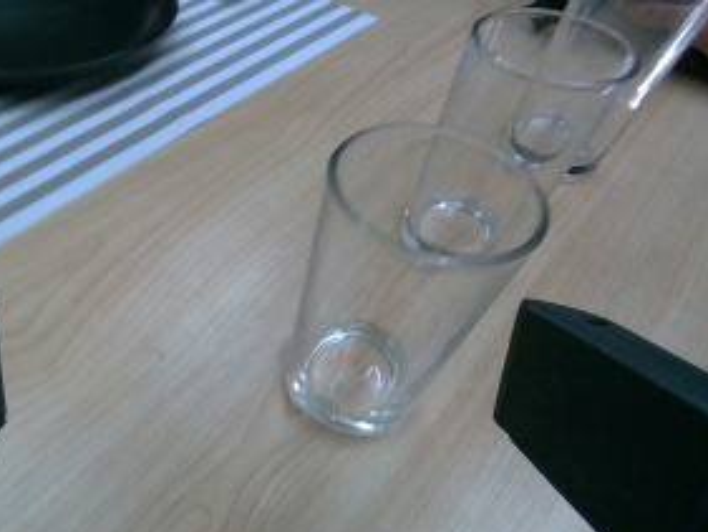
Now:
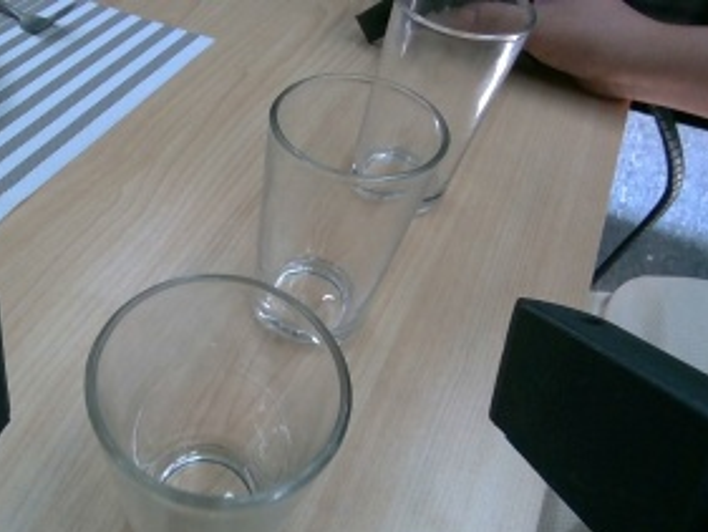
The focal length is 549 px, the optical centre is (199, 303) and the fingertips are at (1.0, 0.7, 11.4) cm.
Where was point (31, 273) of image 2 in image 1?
[203, 180]
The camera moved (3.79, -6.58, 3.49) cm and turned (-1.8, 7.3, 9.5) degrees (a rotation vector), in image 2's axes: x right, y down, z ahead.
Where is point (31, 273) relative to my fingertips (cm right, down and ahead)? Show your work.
In image 1: (203, 180)
Lens distortion: small
Without the rotation = (203, 180) rotated by (1.8, -7.3, -9.5) degrees = (111, 167)
Disparity in y = 167 - 273 = -106 px
Pixels from centre = 167 - 303 = -136 px
Depth = (focal length * move down - pixels from centre * move ahead) / disparity = (549 * (-6.58) - (-136) * 3.49) / (-106) = (-3612.42 - (-474.64)) / (-106) = -3137.78 / (-106) = 29.6 cm
Right of the camera = (x - centre x) * depth / focal length = (31 - 199) * 29.6 / 549 = -9.1 cm
Down from the camera = (y - centre y) * depth / focal length = (273 - 303) * 29.6 / 549 = -1.6 cm
From the fingertips = (right, down, depth) - fingertips = (-9.1, -1.6, 29.6) - (1.0, 0.7, 11.4) = (-10.1, -2.3, 18.2) cm
Would closing now pinch that exact spot? no
